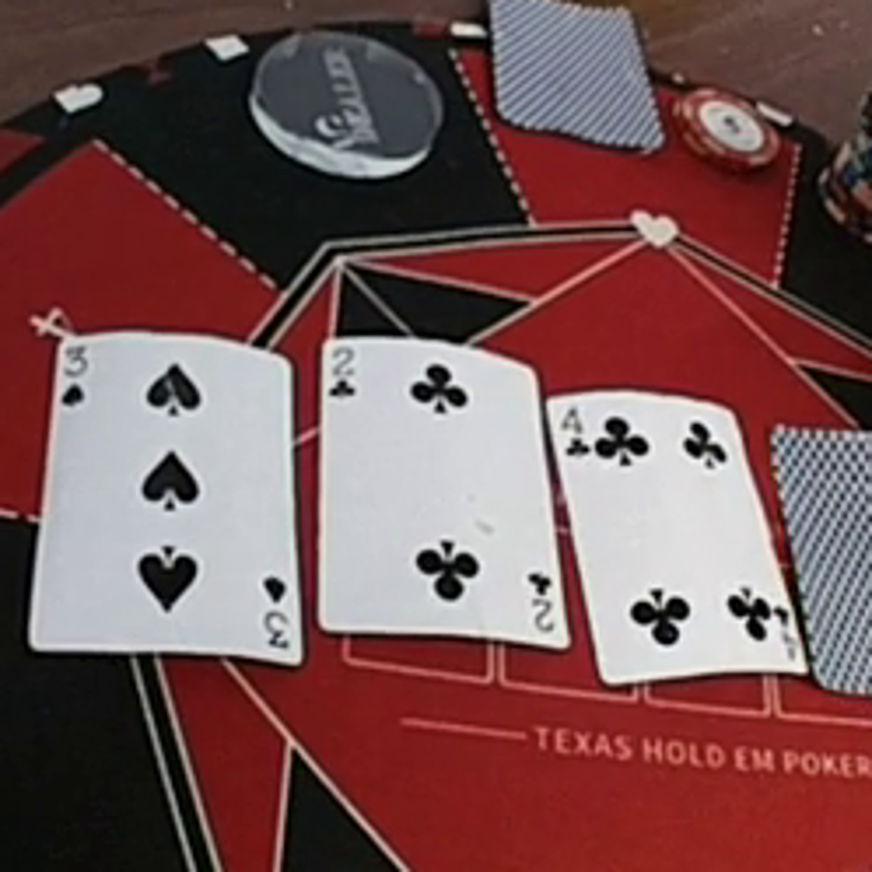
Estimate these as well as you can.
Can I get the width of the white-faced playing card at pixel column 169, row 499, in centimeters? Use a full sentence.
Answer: A grasp on the white-faced playing card at pixel column 169, row 499 requires a jaw opening of about 5.8 cm.
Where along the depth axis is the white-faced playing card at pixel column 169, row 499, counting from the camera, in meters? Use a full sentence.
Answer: Along the camera's viewing axis, the white-faced playing card at pixel column 169, row 499 is 0.266 m out.
